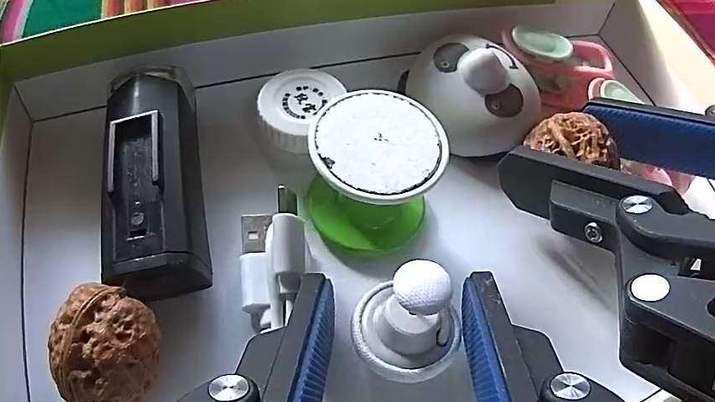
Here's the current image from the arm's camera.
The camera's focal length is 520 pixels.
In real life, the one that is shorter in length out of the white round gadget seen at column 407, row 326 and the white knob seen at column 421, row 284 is the white knob.
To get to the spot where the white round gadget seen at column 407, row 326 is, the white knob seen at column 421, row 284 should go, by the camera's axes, 3 mm to the left, 11 mm down and 7 mm forward.
